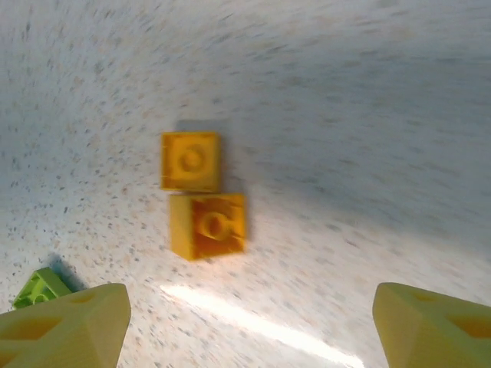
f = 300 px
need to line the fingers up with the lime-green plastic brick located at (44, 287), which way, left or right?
Left.
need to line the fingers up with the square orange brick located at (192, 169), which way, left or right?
Left.
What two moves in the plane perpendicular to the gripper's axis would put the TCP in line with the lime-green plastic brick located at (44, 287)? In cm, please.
Left by 13.2 centimetres and down by 7.0 centimetres.
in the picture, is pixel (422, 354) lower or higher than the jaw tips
Lower.
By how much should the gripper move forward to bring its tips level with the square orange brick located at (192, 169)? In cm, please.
Approx. 8.1 centimetres.
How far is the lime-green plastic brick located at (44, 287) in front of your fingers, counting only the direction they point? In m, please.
Approx. 0.074 metres.
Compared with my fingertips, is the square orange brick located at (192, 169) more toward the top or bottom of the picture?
Top.
